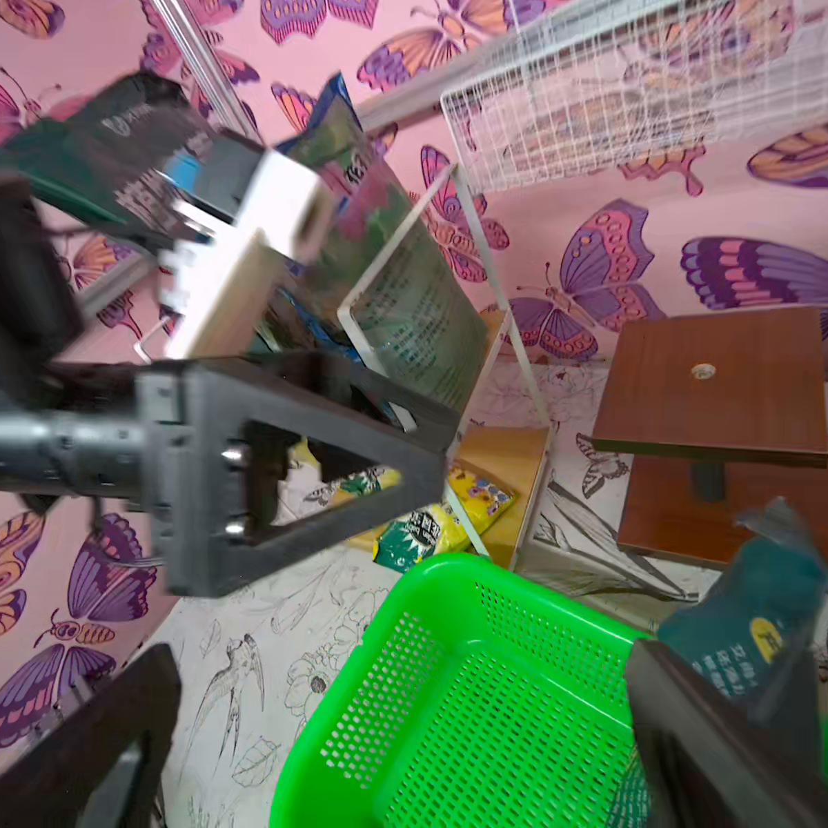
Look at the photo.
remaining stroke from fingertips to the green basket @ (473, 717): 207 mm.
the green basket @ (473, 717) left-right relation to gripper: Right.
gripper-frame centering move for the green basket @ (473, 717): 63 mm right, then 350 mm down.
